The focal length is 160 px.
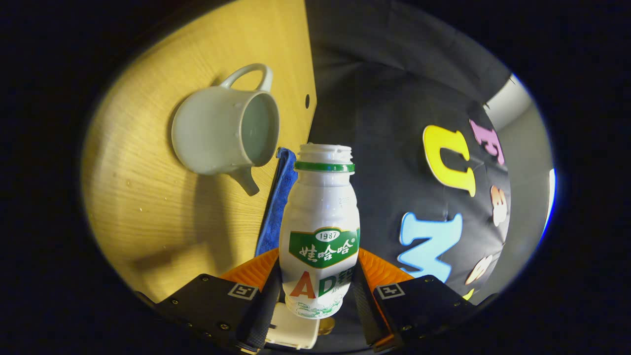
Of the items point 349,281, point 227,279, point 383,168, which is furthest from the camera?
point 383,168

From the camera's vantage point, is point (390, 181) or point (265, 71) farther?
point (390, 181)

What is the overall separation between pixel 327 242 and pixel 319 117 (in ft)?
1.838

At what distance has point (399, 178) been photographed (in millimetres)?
433

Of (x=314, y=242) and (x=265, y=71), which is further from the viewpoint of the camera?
(x=265, y=71)

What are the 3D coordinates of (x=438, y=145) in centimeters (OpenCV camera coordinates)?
(45.9, -15.3, 44.2)

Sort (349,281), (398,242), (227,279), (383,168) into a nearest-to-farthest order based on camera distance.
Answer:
(227,279) → (349,281) → (398,242) → (383,168)

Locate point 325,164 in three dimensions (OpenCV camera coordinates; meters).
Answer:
(0.005, -0.010, 0.080)

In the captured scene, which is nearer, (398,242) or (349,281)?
(349,281)

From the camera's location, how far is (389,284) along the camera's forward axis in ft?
0.204

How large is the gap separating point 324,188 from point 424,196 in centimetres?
46.5

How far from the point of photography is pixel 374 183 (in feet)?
1.441

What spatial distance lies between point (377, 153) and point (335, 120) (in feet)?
0.694

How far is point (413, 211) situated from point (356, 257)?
40.0 centimetres

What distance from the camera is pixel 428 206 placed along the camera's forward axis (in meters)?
0.393

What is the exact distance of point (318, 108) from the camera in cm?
54.4

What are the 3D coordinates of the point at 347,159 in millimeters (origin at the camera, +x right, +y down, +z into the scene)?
(17, -14, 86)

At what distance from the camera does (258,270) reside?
8.7 cm

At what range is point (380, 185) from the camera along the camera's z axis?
435mm

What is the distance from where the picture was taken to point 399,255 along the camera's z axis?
36.6 cm

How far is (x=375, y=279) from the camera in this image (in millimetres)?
74

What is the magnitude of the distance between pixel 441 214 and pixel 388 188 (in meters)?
0.222

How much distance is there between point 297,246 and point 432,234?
490 mm
